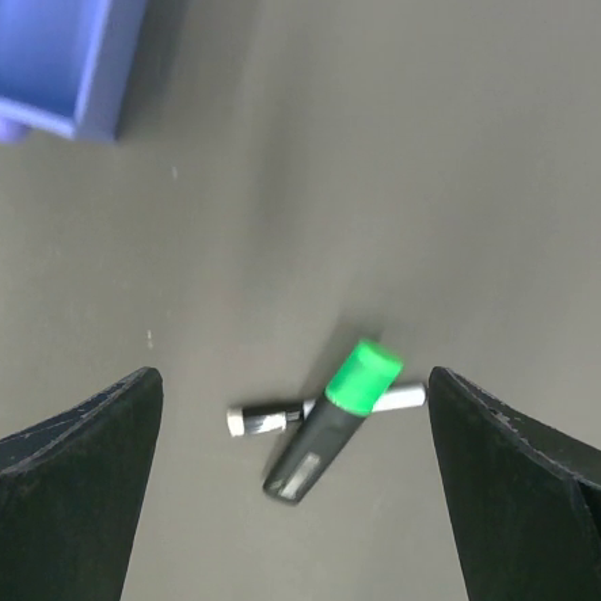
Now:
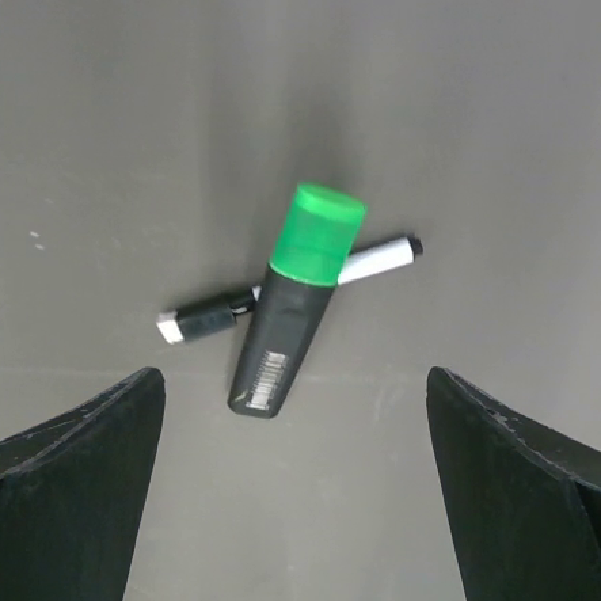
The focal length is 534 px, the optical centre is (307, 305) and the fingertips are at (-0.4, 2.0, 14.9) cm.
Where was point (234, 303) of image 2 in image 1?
[289, 413]
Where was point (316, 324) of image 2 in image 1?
[346, 440]
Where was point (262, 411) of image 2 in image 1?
[289, 499]
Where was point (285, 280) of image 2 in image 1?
[332, 405]
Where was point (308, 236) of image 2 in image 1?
[356, 378]
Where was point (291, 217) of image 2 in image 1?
[347, 362]
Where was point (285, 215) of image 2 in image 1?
[343, 360]
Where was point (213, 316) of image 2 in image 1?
[271, 420]
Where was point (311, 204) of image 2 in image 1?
[364, 355]
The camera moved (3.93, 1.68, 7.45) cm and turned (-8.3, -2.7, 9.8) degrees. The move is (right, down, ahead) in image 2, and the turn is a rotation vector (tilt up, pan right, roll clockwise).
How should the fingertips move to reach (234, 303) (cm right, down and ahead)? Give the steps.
Same point in image 1: (289, 413)
Lens distortion: small
With the camera's turn undone = (289, 413) rotated by (8.3, 2.7, -9.8) degrees = (326, 334)
Disparity in x = 326 - 234 = 92 px
Pixels from centre = 326 - 307 = 19 px
Depth = (focal length × move right - pixels from centre × move ahead) / disparity = (534 × 3.93 - 19 × 7.45) / 92 = (2098.62 - 141.55) / 92 = 1957.07 / 92 = 21.3 cm
Right of the camera = (x - centre x) × depth / focal length = (234 - 307) × 21.3 / 534 = -2.9 cm
Down from the camera = (y - centre y) × depth / focal length = (303 - 305) × 21.3 / 534 = -0.1 cm
Offset = (right, down, depth) - fingertips = (-2.9, -0.1, 21.3) - (-0.4, 2.0, 14.9) = (-2.5, -2.1, 6.4) cm
Is that point where the fingertips would close? no
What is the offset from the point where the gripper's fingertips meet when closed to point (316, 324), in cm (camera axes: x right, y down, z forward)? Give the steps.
Same point in image 1: (346, 440)
Lens distortion: small
With the camera's turn undone = (346, 440) rotated by (8.3, 2.7, -9.8) degrees = (386, 350)
Disparity in x = 386 - 316 = 70 px
Pixels from centre = 386 - 307 = 79 px
Depth = (focal length × move right - pixels from centre × move ahead) / disparity = (534 × 3.93 - 79 × 7.45) / 70 = (2098.62 - 588.55) / 70 = 1510.07 / 70 = 21.6 cm
Right of the camera = (x - centre x) × depth / focal length = (316 - 307) × 21.6 / 534 = 0.4 cm
Down from the camera = (y - centre y) × depth / focal length = (324 - 305) × 21.6 / 534 = 0.8 cm
Offset = (right, down, depth) - fingertips = (0.4, 0.8, 21.6) - (-0.4, 2.0, 14.9) = (0.8, -1.2, 6.7) cm
Is that point where the fingertips would close? no
